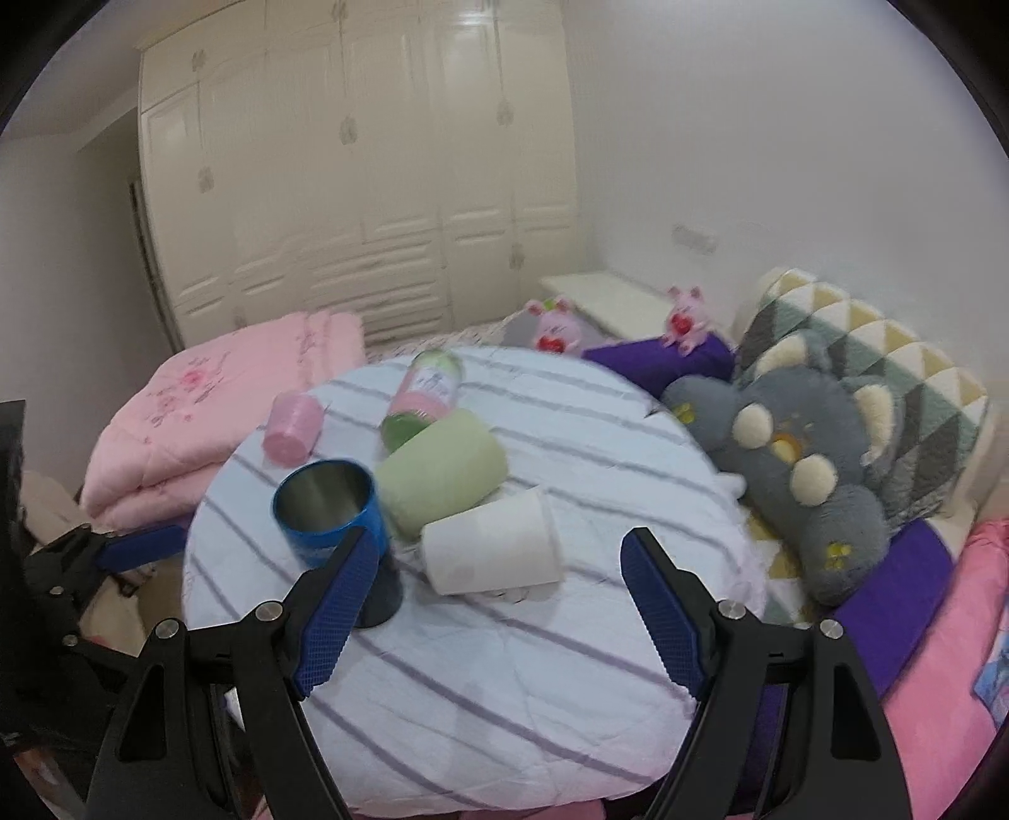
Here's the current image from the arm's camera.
If pixel size alone were used to judge real size, would that method overestimate or underestimate the grey plush toy relative to the white paper cup at (x=502, y=545)? underestimate
If your gaze crosses the photo side to side and lands on the pink cup at (x=296, y=417) later than the white paper cup at (x=502, y=545), which edge is it heading toward, right or left? left
If the gripper ignored the item closer to the image's bottom edge, which of the white paper cup at (x=502, y=545) or the pink cup at (x=296, y=417) would it pick? the pink cup
Which statement about distance from the camera is false: the grey plush toy is nearer or the white paper cup at (x=502, y=545) is nearer? the grey plush toy is nearer
To move the grey plush toy off the picture by the shortest route, should it be slid right or left? right
